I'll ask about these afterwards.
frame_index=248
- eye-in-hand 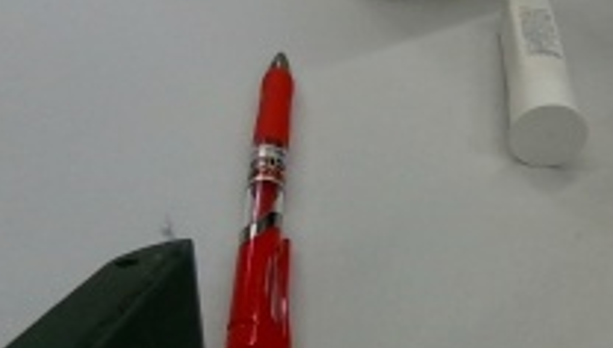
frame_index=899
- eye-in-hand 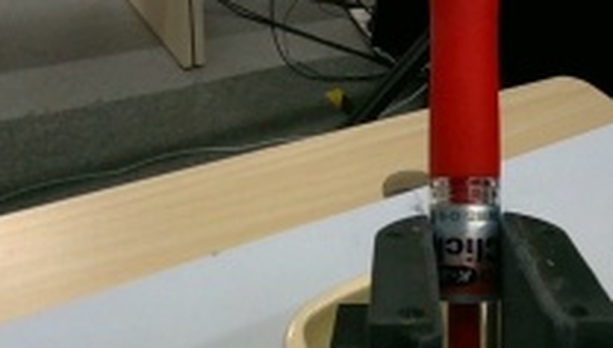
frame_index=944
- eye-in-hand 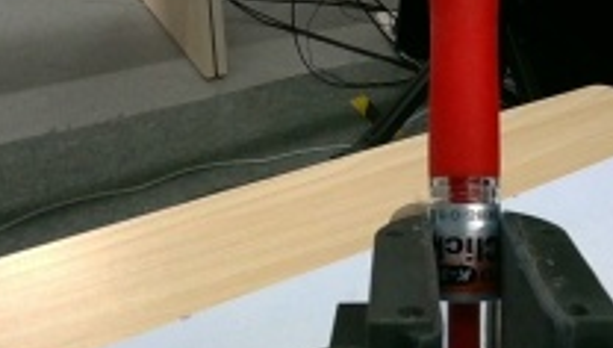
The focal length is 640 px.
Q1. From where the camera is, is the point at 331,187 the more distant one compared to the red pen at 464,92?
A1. Yes

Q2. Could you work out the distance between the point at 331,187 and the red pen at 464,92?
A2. 12.9 inches

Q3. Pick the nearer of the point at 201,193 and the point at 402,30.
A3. The point at 201,193

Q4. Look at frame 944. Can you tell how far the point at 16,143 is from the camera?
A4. 63.2 inches

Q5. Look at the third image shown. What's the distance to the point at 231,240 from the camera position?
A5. 14.8 inches

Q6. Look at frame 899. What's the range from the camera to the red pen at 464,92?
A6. 3.4 inches

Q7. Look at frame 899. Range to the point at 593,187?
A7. 16.7 inches

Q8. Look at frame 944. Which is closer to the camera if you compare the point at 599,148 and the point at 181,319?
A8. The point at 181,319

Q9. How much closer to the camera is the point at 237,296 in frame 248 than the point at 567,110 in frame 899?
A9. 14.7 inches

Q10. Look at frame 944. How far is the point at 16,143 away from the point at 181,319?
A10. 56.7 inches

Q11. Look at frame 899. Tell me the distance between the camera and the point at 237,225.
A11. 16.1 inches

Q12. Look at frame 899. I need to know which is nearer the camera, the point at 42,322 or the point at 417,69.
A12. The point at 42,322

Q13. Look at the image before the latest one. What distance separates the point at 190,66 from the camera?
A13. 74.1 inches

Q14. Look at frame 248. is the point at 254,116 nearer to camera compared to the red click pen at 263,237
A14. No

